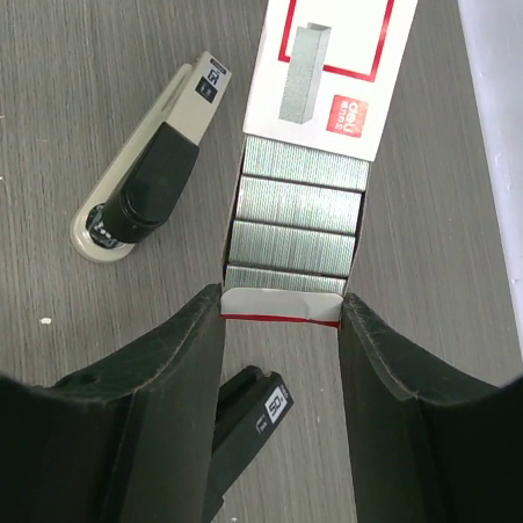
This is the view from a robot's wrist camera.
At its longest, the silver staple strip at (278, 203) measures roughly 0.04 m.
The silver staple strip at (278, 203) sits 0.13 m from the camera.
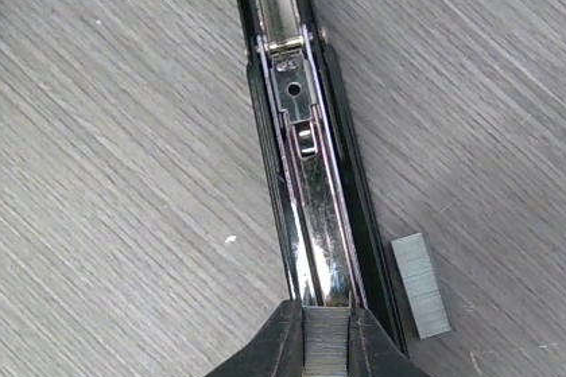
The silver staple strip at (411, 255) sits 0.18 m from the camera.
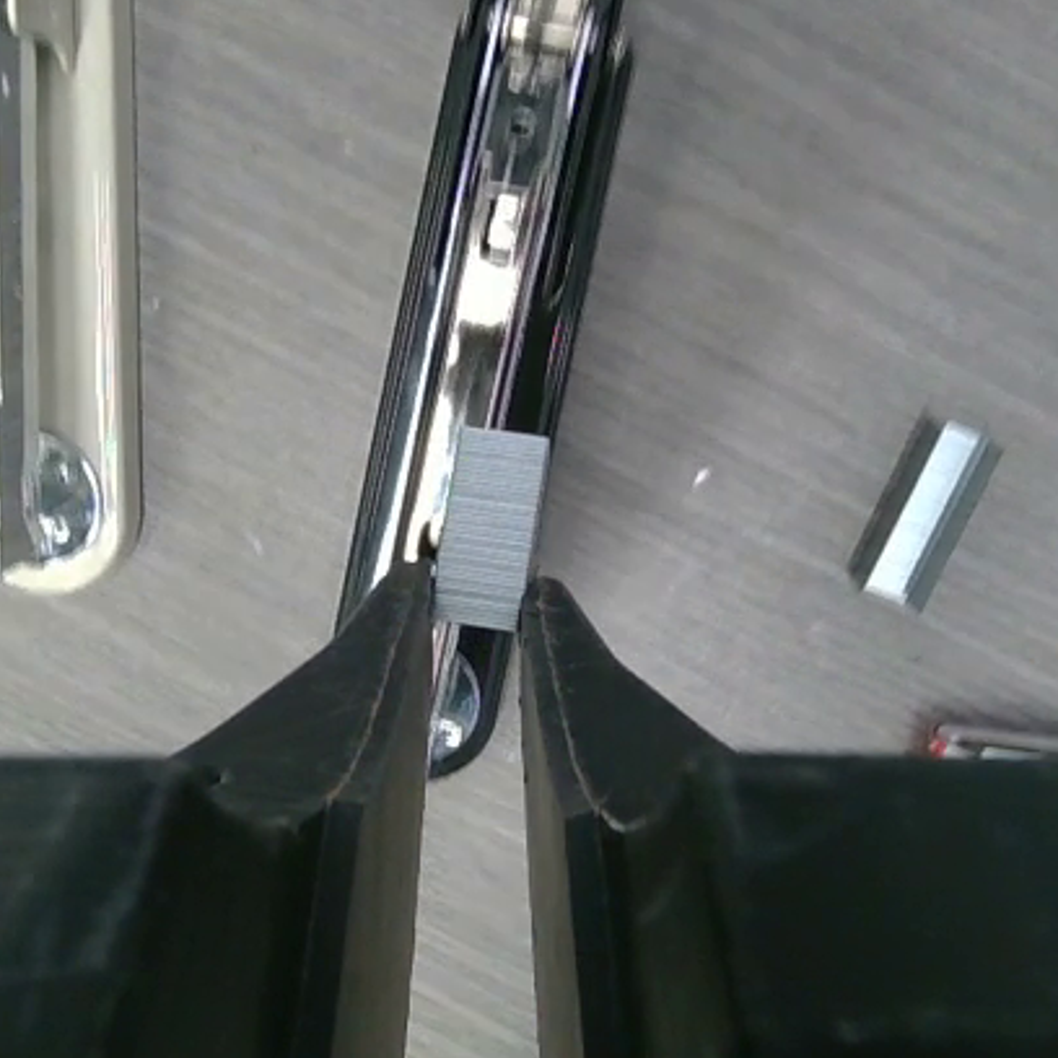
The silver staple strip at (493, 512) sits 0.14 m from the camera.
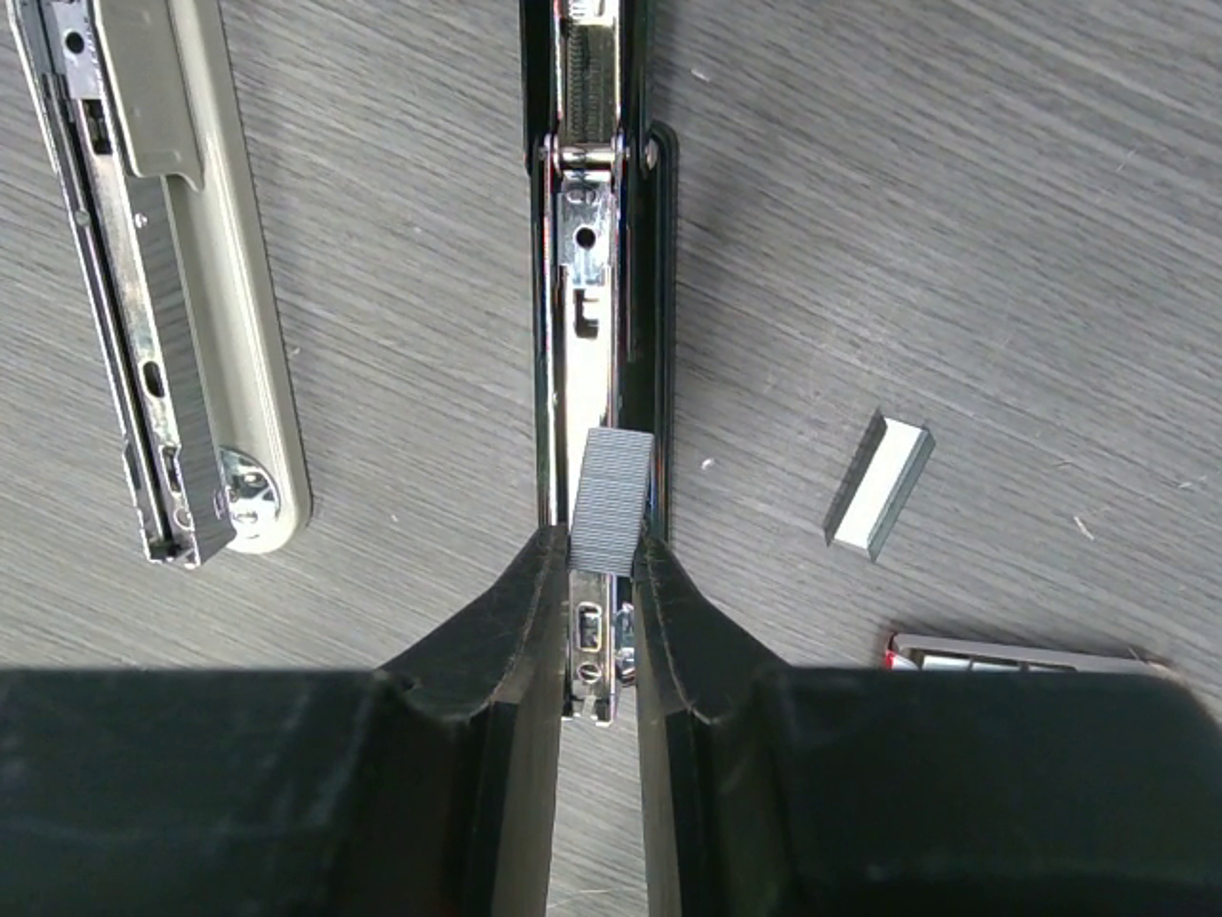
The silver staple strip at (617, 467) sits 0.14 m from the camera.
